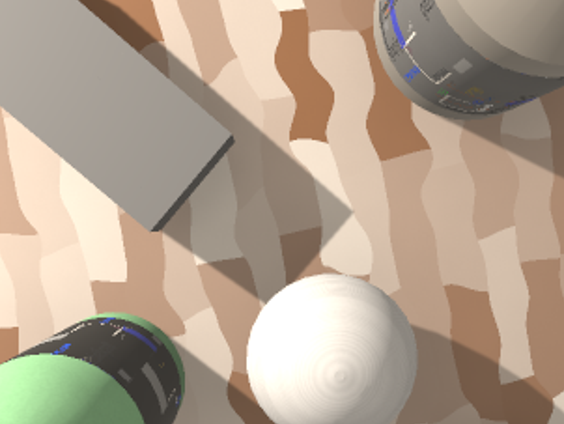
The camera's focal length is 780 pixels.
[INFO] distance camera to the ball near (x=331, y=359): 229 mm.
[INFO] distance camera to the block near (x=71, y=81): 258 mm.
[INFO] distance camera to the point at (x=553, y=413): 287 mm.
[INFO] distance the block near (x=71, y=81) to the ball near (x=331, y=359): 122 mm.
